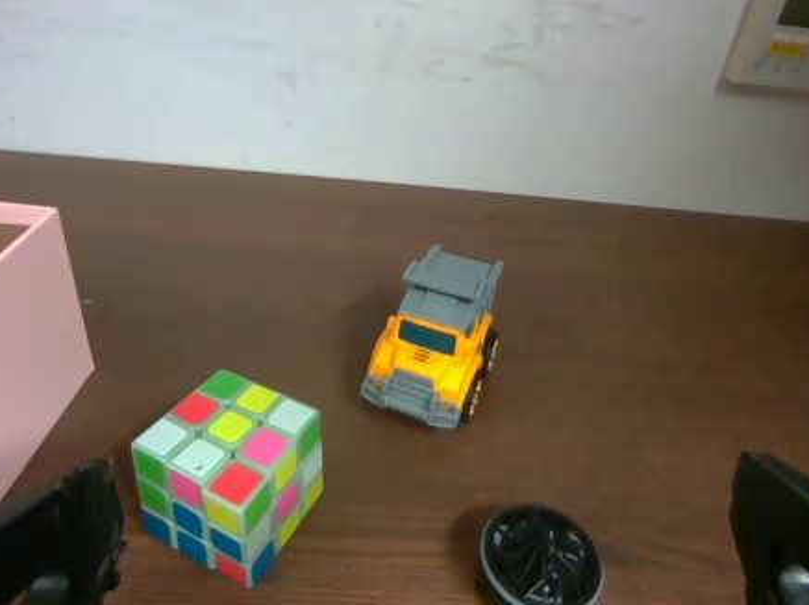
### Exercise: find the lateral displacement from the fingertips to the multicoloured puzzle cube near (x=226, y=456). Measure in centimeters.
left: 7.3cm

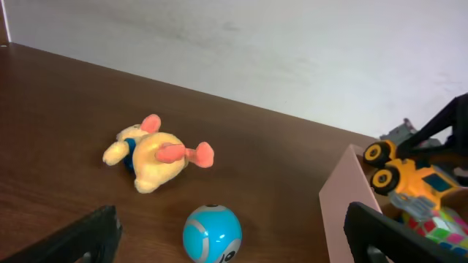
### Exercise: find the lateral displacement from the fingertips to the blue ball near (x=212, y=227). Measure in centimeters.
left: 2.0cm

